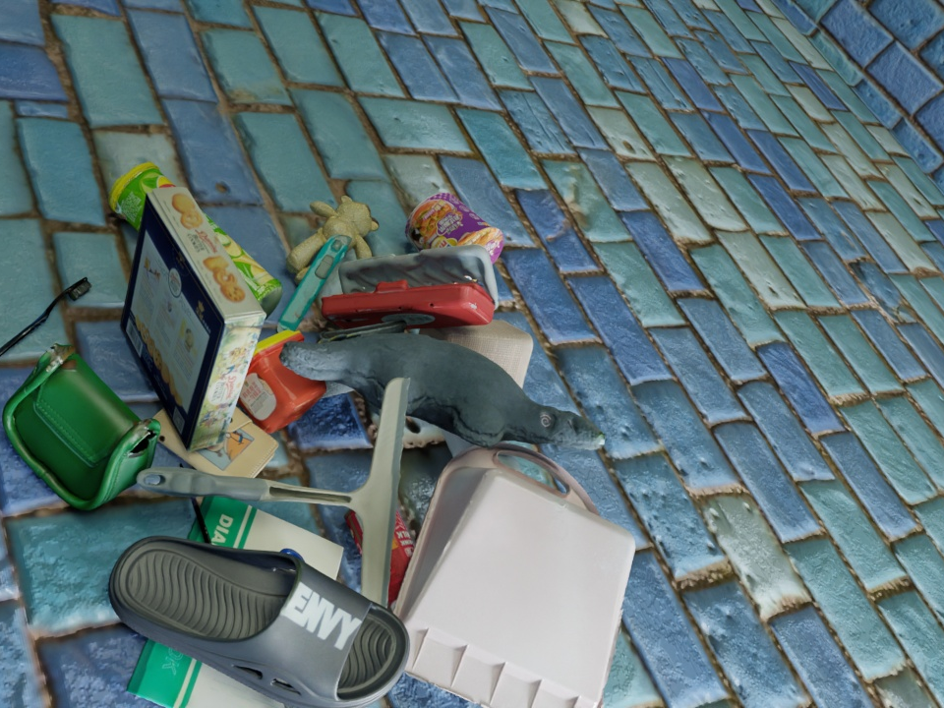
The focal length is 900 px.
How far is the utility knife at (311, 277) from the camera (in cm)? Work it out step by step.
Edges: (344, 235), (280, 332)
Physical size across the view ≈ 13.8 cm
Size in the image = sqrt((344 - 280)^2 + (332 - 235)^2) = 116 px
Depth = focal length * physical size / size in the image = 900 * 13.8 / 116 = 107.1 cm
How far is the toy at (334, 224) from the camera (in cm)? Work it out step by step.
Edges: (288, 255), (379, 224)
Physical size across the view ≈ 12.1 cm
Size in the image = sqrt((379 - 288)^2 + (255 - 224)^2) = 96 px
Depth = focal length * physical size / size in the image = 900 * 12.1 / 96 = 113.4 cm
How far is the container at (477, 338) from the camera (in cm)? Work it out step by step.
Edges: (421, 330), (523, 385)
Physical size across the view ≈ 13.8 cm
Size in the image = sqrt((523 - 421)^2 + (385 - 330)^2) = 116 px
Depth = focal length * physical size / size in the image = 900 * 13.8 / 116 = 107.1 cm
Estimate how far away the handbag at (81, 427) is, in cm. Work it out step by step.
Edges: (22, 383), (135, 482)
Physical size across the view ≈ 13.4 cm
Size in the image = sqrt((135 - 22)^2 + (482 - 383)^2) = 150 px
Depth = focal length * physical size / size in the image = 900 * 13.4 / 150 = 80.4 cm
